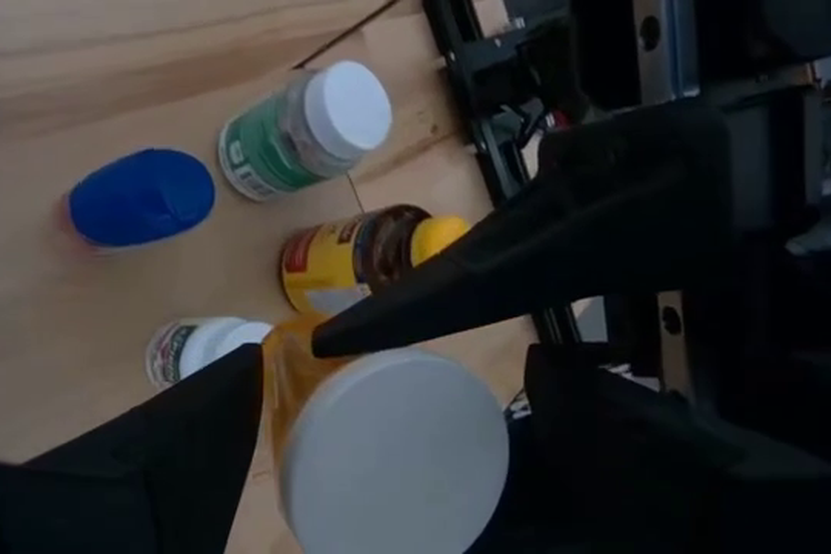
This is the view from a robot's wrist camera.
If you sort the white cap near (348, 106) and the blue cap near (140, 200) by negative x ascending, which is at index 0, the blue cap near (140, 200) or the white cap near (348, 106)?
the white cap

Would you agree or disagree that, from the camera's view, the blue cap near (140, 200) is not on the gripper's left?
disagree

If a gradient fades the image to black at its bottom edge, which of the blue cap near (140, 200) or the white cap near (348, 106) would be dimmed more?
the blue cap

